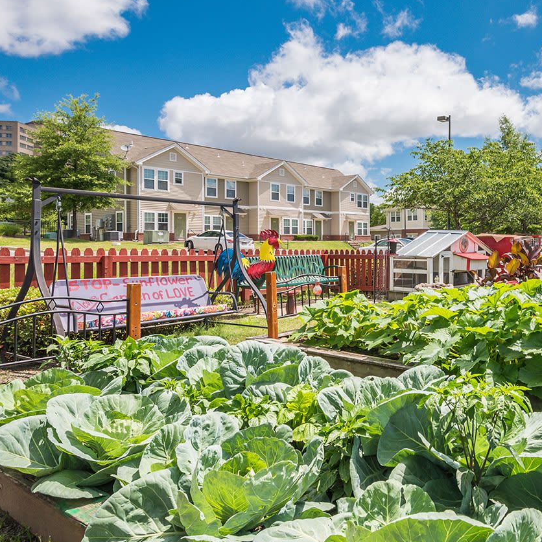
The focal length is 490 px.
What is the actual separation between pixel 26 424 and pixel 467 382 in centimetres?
197

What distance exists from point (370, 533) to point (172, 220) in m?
35.9

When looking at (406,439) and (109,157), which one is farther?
(109,157)

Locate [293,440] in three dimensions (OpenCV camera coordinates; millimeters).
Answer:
(99, 731, 2141)

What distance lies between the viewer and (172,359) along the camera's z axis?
3125 millimetres

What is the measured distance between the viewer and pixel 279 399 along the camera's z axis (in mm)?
2484

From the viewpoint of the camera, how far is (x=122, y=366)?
9.91 feet

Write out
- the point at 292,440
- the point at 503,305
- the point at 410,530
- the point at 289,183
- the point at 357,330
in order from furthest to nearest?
the point at 289,183, the point at 357,330, the point at 503,305, the point at 292,440, the point at 410,530

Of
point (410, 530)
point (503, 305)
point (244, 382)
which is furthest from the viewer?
point (503, 305)

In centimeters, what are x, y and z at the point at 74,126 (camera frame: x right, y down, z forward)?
(-1183, -873, 3011)

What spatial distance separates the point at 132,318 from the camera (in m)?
4.59

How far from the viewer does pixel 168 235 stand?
115ft

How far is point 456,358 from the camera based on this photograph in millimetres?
3162

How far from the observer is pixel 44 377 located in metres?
3.02

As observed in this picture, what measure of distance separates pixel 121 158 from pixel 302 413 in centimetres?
3303

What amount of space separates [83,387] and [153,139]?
3828 cm

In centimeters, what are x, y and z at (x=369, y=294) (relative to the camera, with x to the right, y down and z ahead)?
(253, 60, 1248)

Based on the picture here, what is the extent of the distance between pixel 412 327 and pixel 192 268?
731 centimetres

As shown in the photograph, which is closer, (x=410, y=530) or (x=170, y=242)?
(x=410, y=530)

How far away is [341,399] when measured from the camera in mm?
2202

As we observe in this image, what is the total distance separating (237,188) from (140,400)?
1521 inches

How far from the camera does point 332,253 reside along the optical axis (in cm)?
1363

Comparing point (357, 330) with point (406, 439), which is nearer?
point (406, 439)
